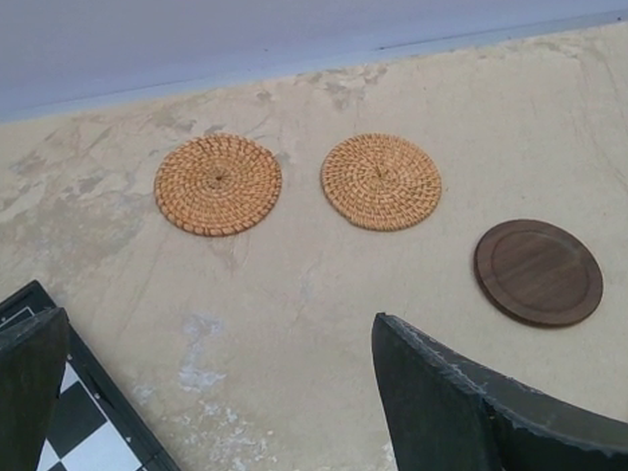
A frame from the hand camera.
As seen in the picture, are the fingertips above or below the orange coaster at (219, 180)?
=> below
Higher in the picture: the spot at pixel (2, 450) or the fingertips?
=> the fingertips
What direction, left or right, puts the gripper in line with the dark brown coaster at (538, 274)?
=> right
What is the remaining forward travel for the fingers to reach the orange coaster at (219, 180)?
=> 25.4 cm
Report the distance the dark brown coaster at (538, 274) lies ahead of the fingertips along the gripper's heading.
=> 15.4 cm
